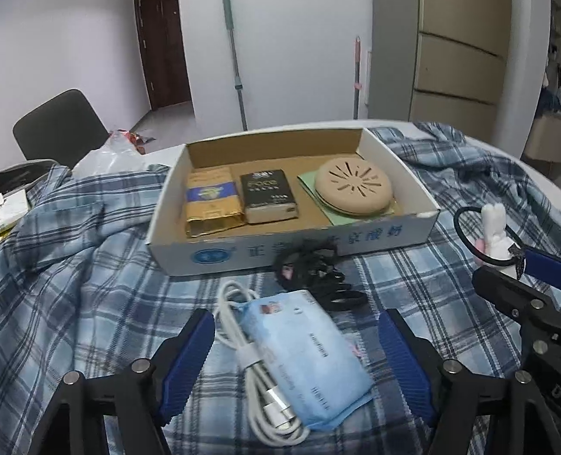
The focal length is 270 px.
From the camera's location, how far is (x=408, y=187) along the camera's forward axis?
0.246 meters

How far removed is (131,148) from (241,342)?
1.287 feet

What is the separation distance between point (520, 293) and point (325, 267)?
12.9 centimetres

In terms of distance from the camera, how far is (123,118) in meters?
2.673

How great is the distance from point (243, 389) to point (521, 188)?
37.5cm

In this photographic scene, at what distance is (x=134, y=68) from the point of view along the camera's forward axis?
2784 mm

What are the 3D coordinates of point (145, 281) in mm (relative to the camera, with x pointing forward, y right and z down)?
(212, -121, 47)

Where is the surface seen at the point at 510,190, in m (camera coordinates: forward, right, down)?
(0.234, 0.280, -0.050)

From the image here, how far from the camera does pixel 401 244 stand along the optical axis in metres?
0.219

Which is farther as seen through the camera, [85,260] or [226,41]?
[226,41]

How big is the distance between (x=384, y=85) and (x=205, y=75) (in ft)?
2.899

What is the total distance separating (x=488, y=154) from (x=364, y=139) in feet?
0.578

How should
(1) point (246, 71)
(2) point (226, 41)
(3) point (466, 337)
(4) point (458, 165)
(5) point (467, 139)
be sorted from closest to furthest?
(3) point (466, 337), (4) point (458, 165), (5) point (467, 139), (2) point (226, 41), (1) point (246, 71)

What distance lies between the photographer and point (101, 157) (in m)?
0.317

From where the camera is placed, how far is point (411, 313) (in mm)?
173

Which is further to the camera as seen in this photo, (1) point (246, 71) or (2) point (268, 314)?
(1) point (246, 71)

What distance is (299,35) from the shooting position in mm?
1071

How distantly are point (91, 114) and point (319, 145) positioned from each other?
823 mm

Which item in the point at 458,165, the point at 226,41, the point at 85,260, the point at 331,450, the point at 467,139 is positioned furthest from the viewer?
the point at 226,41

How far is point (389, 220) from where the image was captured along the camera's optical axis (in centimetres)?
19.5

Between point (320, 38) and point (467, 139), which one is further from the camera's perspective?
point (320, 38)

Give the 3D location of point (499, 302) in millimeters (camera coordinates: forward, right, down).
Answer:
(98, 112, 38)

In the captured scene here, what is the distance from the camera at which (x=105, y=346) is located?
0.151 metres
